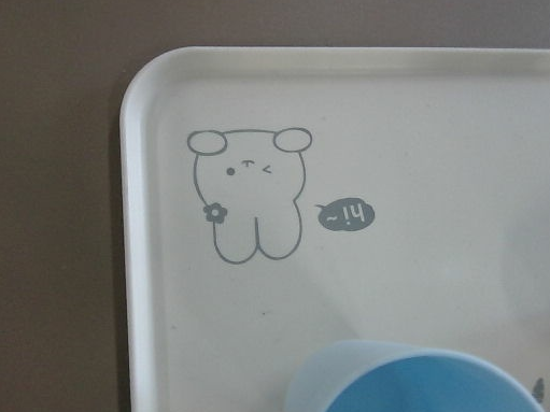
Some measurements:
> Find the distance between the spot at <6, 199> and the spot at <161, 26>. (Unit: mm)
106
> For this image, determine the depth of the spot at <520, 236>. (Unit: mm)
262
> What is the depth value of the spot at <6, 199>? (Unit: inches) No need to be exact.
8
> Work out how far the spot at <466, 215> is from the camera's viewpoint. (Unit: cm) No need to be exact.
26
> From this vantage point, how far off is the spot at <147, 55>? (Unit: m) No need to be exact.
0.23
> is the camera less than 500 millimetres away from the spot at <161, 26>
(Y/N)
Y
